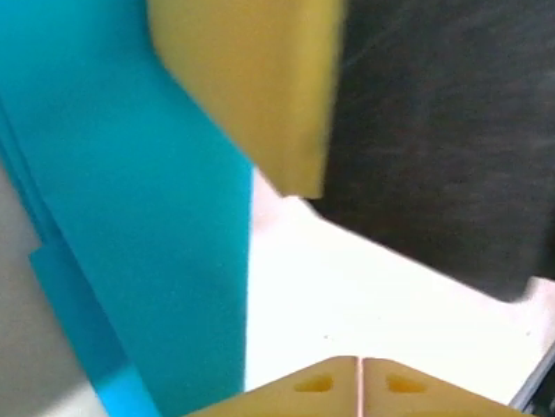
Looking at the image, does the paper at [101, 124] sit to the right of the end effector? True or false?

False

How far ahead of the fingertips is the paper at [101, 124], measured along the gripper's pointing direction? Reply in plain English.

The paper at [101, 124]: 1.0 centimetres.

